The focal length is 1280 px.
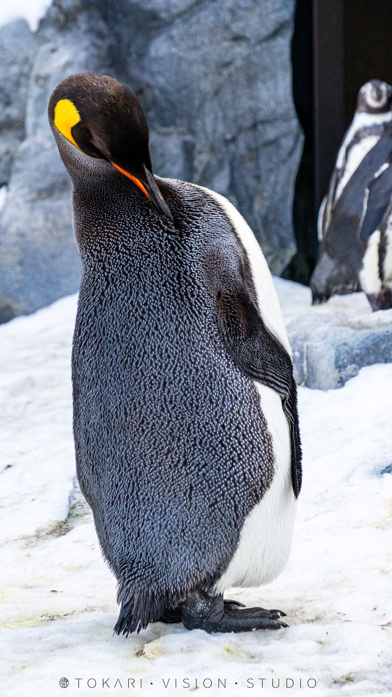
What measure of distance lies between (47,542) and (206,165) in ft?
23.5

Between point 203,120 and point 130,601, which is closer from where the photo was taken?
point 130,601

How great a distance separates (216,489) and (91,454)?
359 mm

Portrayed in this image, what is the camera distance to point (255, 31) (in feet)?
34.3

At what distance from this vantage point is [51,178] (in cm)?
1018

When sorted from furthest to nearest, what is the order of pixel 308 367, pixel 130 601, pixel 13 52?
pixel 13 52
pixel 308 367
pixel 130 601

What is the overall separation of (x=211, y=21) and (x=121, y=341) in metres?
7.98

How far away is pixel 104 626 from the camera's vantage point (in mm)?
2906

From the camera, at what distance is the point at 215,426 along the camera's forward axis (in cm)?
274

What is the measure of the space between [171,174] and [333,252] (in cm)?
231

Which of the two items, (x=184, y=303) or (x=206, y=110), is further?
(x=206, y=110)

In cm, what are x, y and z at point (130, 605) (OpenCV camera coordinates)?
(-14, 54, 267)

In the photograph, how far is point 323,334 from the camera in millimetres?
5828

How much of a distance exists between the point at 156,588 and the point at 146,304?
0.62 meters

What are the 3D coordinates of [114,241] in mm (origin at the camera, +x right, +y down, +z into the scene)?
(-186, -245, 2912)

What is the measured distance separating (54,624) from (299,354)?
3.07 m

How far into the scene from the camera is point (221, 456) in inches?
108

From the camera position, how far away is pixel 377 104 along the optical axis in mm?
10078

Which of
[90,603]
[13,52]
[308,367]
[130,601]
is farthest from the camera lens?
[13,52]

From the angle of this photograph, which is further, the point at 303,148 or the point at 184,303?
the point at 303,148

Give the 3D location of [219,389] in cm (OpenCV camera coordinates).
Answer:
(5, 9, 276)

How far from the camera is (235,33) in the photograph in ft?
34.3

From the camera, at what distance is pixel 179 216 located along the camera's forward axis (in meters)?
2.93
